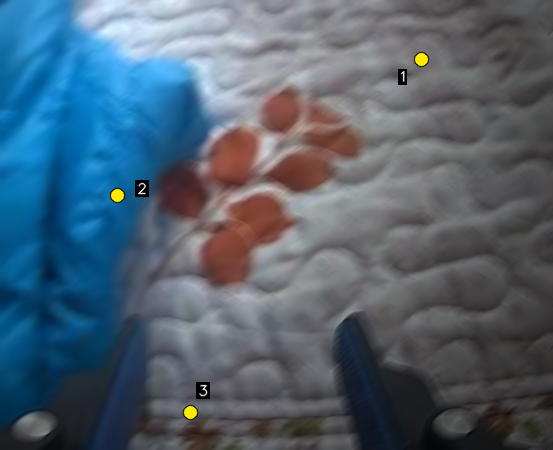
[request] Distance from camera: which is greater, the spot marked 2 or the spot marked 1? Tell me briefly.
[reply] The spot marked 1 lies farther out.
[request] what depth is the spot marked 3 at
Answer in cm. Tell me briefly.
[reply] That's 16.1 centimetres.
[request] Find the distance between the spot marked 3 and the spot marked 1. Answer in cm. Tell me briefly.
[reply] Estimated: 16.4 centimetres.
